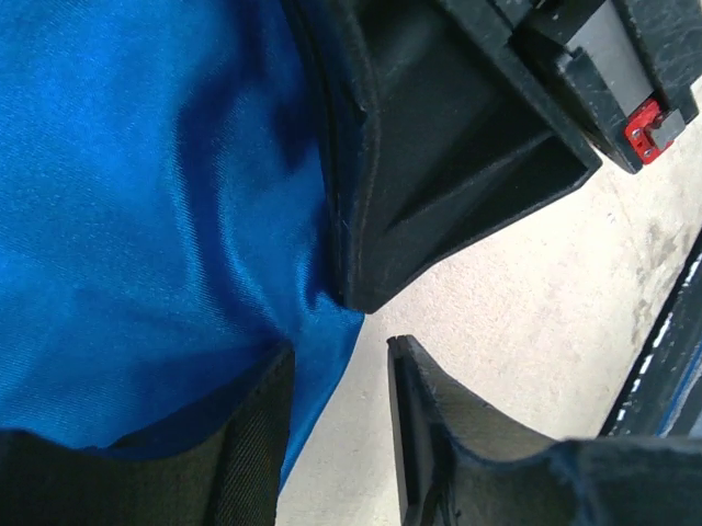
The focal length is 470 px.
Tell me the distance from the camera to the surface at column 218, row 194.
Approx. 12.6 cm
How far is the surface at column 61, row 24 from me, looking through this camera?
Approx. 10.1 cm
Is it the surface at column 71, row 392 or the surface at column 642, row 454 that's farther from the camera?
The surface at column 71, row 392
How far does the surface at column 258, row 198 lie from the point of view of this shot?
Approx. 13.2 cm
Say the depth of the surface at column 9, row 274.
Approx. 10.8 cm
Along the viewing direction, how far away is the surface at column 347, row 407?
Approx. 17.2 cm
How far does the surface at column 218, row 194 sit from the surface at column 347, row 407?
Approx. 9.0 cm
